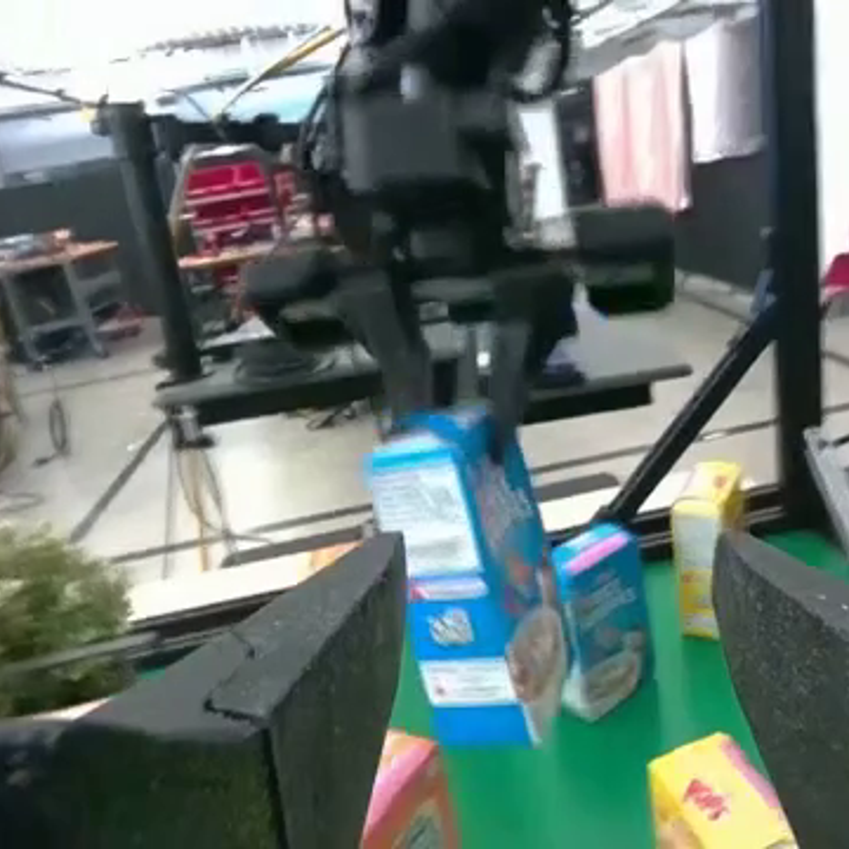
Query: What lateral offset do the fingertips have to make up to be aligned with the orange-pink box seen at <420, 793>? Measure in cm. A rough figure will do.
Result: left 5 centimeters
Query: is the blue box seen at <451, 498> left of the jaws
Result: yes
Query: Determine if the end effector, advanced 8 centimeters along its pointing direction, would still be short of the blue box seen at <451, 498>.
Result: yes
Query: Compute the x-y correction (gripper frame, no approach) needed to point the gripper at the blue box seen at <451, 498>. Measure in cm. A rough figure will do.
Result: left 3 centimeters / down 6 centimeters
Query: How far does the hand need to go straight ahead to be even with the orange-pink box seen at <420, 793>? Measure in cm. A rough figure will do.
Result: 19 centimeters
